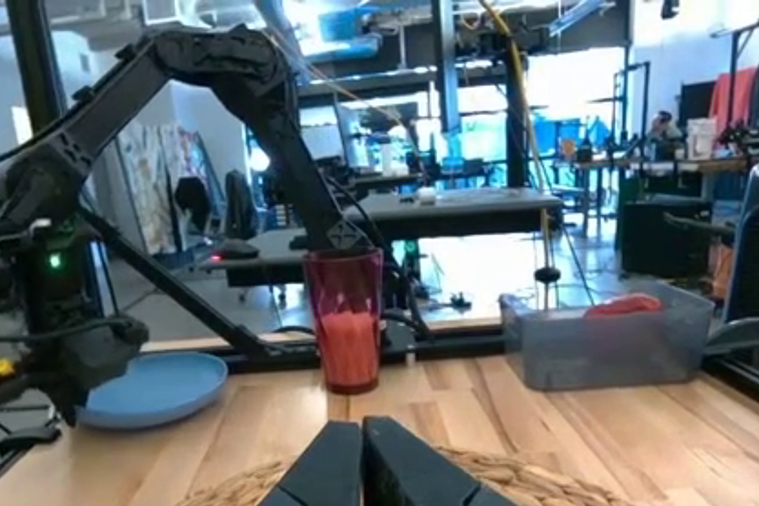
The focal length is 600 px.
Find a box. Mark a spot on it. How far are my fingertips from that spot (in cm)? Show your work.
Where the fingertips would meet: at (367, 432), depth ≈ 10.9 cm
Box: at (637, 348), depth ≈ 60.1 cm
Forward = object depth − fingertip depth = 60.1 − 10.9 = 49.2 cm
Right of the fingertips ≈ 32.4 cm
Down from the fingertips ≈ -0.1 cm
Straight-line distance = √(forward² + right² + down²) = √(49.2² + 32.4² + (-0.1)²) = 58.9 cm
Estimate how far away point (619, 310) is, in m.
0.621
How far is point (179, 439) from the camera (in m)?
0.601
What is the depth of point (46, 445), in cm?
61.8
